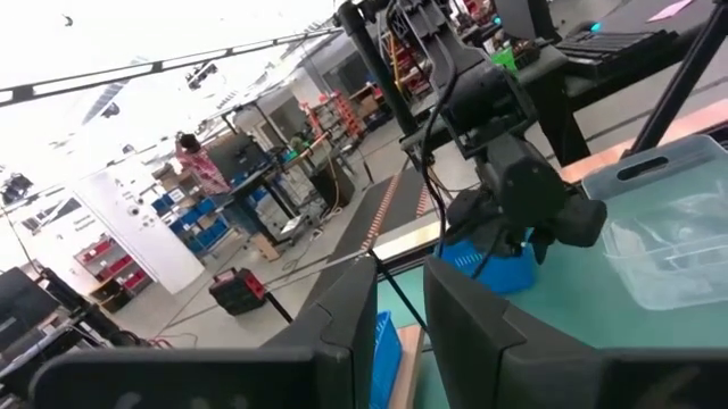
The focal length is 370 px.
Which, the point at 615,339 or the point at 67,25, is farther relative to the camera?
the point at 67,25

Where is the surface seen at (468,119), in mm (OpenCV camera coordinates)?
(104, -91, 380)

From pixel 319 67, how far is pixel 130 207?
316.7 cm

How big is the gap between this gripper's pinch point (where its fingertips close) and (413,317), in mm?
525

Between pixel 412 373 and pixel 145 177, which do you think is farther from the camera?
pixel 145 177

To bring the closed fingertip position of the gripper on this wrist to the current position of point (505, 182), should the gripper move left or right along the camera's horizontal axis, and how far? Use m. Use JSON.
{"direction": "right", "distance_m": 0.114}

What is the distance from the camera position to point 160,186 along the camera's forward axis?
4.954 meters

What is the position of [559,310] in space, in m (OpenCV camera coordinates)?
(0.235, 0.126, 0.448)

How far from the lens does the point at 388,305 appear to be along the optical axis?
26.65 inches

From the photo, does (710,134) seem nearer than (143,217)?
Yes

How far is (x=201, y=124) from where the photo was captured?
5121 mm

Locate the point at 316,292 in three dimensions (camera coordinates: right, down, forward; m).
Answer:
(-0.409, 0.686, 2.986)

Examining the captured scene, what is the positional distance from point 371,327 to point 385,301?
639mm

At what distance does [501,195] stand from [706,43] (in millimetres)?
360

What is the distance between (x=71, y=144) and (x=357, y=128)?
347.2 centimetres

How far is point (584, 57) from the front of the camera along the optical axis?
876 mm

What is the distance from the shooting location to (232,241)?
5.527 metres

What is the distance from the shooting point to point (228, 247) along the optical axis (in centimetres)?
550.9

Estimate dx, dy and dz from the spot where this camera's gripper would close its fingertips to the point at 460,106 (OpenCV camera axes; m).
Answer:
(0.084, -0.122, 0.264)

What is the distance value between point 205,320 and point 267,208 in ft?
5.285

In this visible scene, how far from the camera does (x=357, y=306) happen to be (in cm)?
7.3

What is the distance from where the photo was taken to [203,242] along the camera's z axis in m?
5.311

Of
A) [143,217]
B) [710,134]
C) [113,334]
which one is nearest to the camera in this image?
[710,134]

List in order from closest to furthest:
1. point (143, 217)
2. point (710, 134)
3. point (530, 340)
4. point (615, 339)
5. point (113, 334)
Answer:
point (530, 340)
point (615, 339)
point (710, 134)
point (113, 334)
point (143, 217)

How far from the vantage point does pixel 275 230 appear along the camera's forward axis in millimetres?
4676

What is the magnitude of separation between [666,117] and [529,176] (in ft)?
1.030

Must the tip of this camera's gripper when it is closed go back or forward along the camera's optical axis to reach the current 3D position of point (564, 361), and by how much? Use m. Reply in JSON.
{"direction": "back", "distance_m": 0.068}
